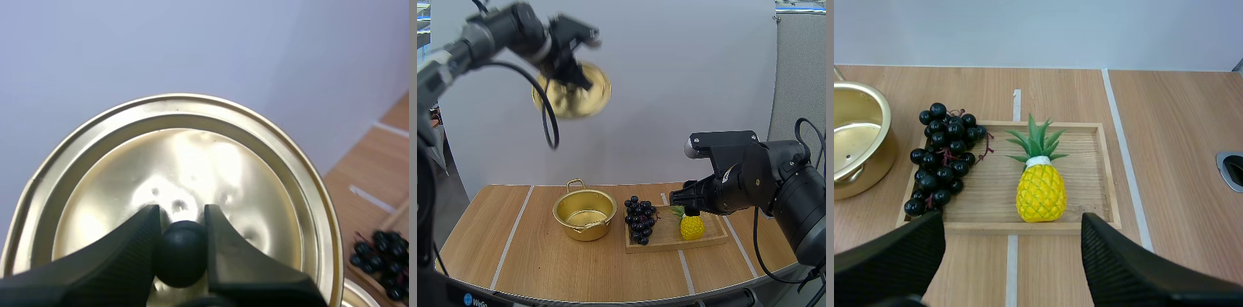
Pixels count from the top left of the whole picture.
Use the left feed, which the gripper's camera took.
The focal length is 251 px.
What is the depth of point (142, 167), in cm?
14.3
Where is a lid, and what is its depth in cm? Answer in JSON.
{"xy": [192, 147], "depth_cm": 14.5}
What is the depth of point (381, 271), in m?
0.384
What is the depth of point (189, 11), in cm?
25.9
